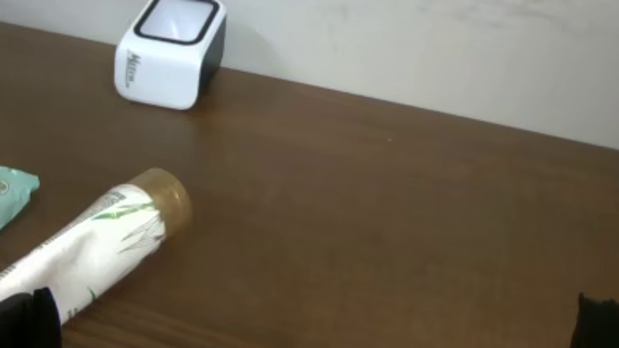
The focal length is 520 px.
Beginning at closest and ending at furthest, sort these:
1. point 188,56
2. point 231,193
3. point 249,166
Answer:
point 231,193
point 249,166
point 188,56

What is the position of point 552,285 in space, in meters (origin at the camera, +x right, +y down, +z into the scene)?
(0.178, 0.081, 0.384)

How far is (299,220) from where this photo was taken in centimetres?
40.3

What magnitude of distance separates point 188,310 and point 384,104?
378 mm

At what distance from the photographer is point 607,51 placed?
547 mm

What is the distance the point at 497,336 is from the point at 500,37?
0.35m

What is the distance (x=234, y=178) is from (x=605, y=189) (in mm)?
366

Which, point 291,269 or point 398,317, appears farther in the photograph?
point 291,269

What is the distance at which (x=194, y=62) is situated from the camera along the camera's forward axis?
0.50 m

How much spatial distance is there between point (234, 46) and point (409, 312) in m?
0.41

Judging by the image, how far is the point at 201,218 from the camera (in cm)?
38.9

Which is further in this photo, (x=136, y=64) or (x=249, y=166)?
(x=136, y=64)

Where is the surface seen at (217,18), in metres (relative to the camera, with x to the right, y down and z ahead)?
(-0.099, -0.167, 0.541)

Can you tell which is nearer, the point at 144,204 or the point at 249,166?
the point at 144,204

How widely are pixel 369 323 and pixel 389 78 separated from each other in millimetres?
355

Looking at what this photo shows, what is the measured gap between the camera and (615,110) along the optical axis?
22.74 inches

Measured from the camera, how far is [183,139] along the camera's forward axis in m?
0.48

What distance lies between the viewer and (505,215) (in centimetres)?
45.2

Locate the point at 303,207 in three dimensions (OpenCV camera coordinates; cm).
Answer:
(-0.5, 2.6, 41.8)

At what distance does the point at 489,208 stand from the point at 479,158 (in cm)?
9.3

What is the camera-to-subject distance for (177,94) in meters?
0.52

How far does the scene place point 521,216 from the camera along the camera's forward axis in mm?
453

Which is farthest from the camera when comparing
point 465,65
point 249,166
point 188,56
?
point 465,65
